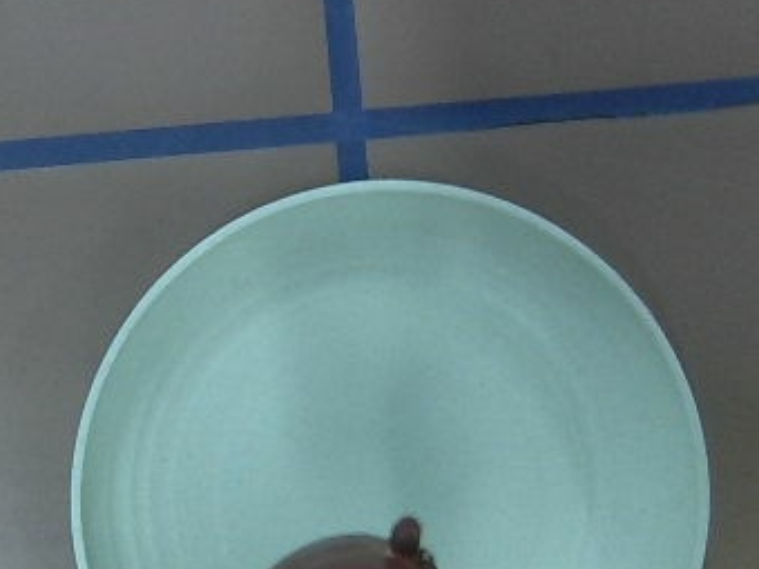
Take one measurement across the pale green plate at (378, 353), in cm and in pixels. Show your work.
Actual size ~ 19.8 cm
Opposite edges: (78, 433), (704, 546)
Size in the image = sqrt((704 - 78)**2 + (546 - 433)**2) = 636 px
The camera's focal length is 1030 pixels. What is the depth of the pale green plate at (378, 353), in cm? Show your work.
Depth = focal length * actual size / size in the image = 1030 * 19.8 / 636 = 32.1 cm
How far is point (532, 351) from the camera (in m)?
0.339
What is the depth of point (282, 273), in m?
0.334
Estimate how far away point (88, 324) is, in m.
0.343
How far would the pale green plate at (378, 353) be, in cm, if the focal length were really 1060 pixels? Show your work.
Depth = focal length * actual size / size in the image = 1060 * 19.8 / 636 = 33.0 cm
